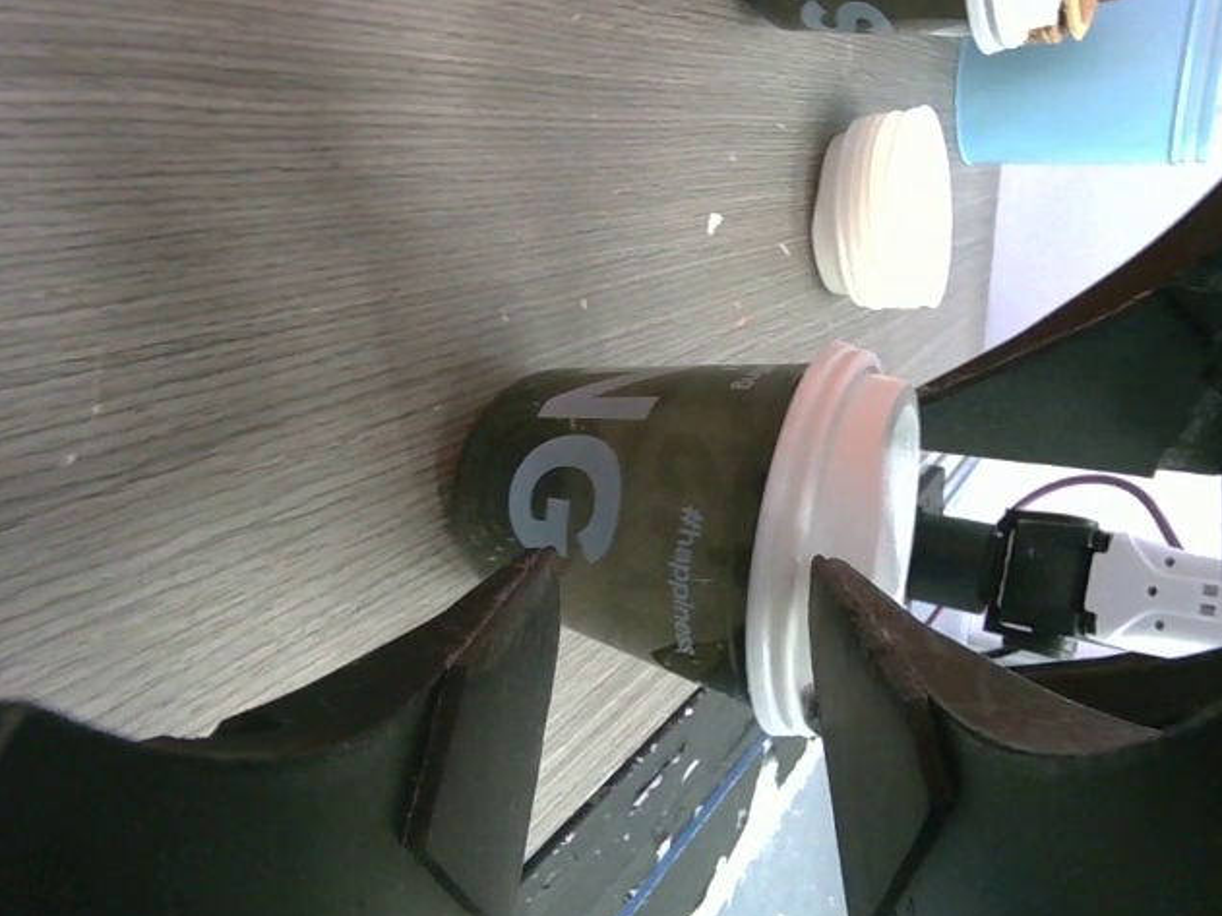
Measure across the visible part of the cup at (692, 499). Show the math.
Physical size: about 7.1 cm
Endpoints: (614, 648), (764, 366)
Size in pixels = sqrt((764 - 614)^2 + (648 - 366)^2) = 319 px
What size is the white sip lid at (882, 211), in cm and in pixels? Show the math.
Physical size: about 8.7 cm
Endpoints: (882, 113), (882, 308)
Size in pixels = 308 - 113 = 195 px
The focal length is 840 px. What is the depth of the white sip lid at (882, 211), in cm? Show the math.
Depth = focal length * physical size / size in pixels = 840 * 8.7 / 195 = 37.5 cm
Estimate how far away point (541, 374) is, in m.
0.226
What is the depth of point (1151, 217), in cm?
70.8
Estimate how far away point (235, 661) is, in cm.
17.1
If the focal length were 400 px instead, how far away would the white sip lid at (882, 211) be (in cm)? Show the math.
Depth = focal length * physical size / size in pixels = 400 * 8.7 / 195 = 17.8 cm
